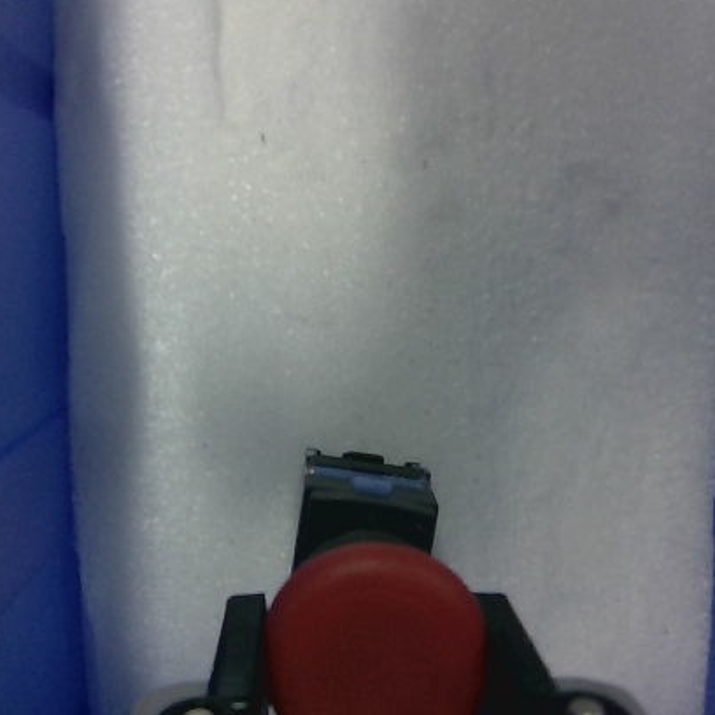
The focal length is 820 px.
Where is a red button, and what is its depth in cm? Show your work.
Position in the image: (374, 624)
Endpoints: (269, 656), (484, 656)
Size in pixels = 484 - 269 = 215 px
True size ≈ 3.8 cm
Distance = focal length * true size / size in pixels = 820 * 3.8 / 215 = 14.5 cm
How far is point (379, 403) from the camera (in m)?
0.23
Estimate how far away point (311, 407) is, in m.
0.23
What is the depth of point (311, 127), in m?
0.22
